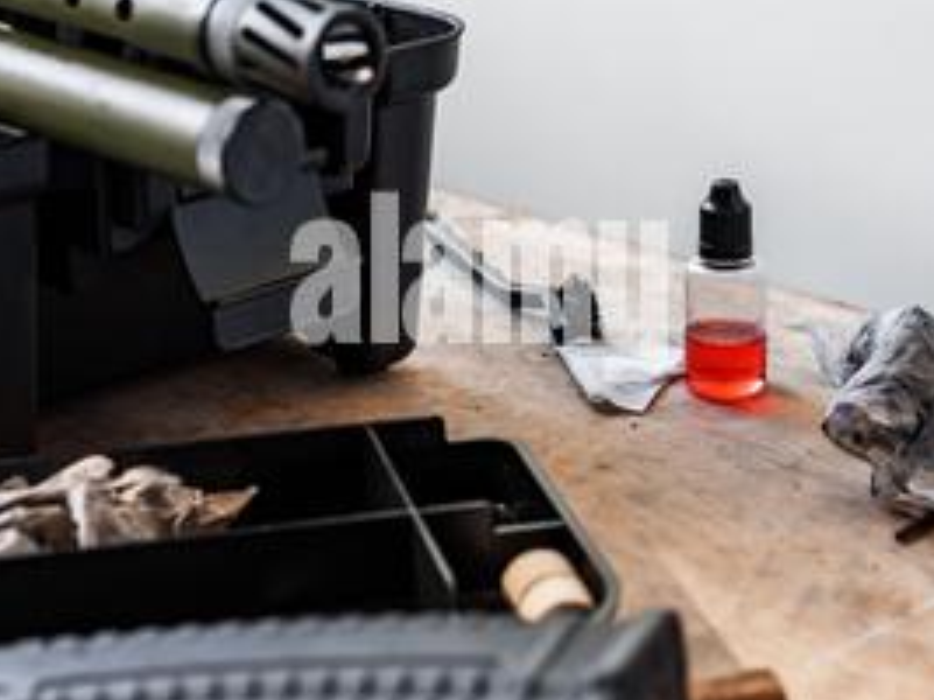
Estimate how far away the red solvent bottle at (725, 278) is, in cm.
110.6
